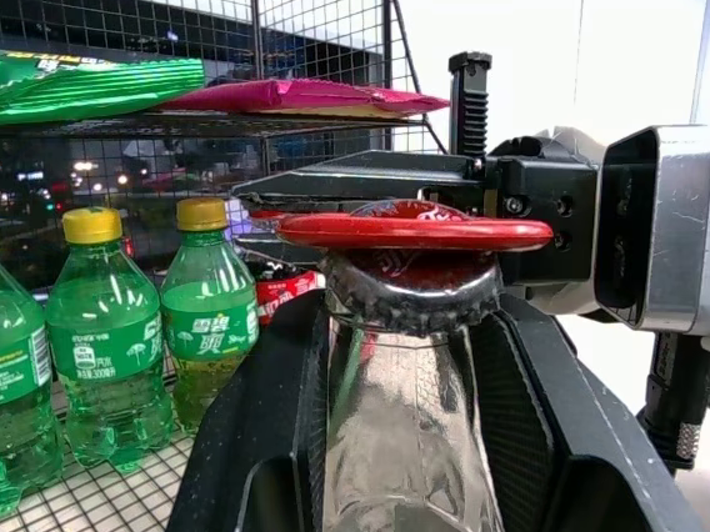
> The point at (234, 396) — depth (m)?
0.07 m
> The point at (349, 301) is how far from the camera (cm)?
7 cm
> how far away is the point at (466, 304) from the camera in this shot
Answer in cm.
7 cm
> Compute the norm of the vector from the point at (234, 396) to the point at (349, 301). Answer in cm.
2 cm
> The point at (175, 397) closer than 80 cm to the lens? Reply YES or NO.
YES
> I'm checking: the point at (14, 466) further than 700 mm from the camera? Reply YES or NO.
NO
